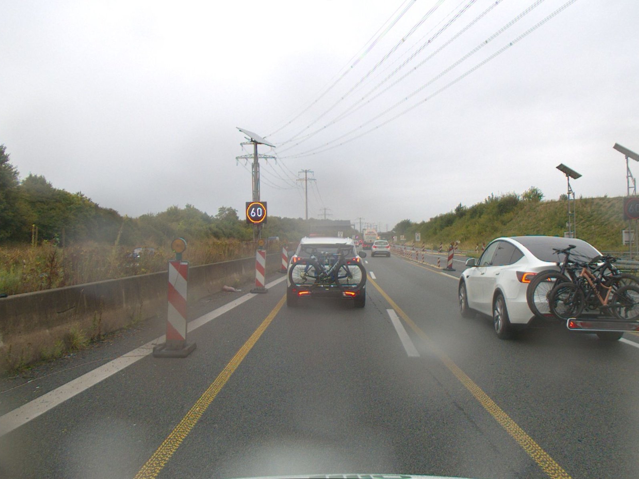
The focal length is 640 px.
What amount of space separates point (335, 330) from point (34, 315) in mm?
4940

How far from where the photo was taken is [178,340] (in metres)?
8.69

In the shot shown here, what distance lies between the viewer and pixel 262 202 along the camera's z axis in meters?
34.5

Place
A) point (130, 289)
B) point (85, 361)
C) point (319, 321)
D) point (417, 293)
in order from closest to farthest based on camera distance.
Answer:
point (85, 361), point (130, 289), point (319, 321), point (417, 293)

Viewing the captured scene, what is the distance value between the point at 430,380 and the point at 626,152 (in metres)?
32.3

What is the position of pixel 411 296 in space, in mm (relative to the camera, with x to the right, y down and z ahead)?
(2561, 1510, 17829)

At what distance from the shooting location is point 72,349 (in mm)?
8585

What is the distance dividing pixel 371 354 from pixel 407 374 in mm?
1352

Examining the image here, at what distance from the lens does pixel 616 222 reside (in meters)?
67.4

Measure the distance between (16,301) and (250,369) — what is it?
2.84 m

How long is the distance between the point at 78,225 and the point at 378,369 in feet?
232

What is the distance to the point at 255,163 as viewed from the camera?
3486 cm

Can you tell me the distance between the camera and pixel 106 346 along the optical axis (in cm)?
918

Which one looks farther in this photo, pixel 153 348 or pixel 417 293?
pixel 417 293

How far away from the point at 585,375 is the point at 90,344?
21.3 feet

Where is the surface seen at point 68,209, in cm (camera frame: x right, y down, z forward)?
(-2881, -328, 7424)

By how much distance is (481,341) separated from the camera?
997 centimetres

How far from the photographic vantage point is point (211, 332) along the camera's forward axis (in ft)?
34.8

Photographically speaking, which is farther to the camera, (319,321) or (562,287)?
(319,321)

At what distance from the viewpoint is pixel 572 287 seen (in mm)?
8777

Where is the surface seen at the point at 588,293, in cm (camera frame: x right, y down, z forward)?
(363, 70, 867)

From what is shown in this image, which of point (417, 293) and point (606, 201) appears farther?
point (606, 201)

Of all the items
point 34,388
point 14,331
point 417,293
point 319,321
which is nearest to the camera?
point 34,388
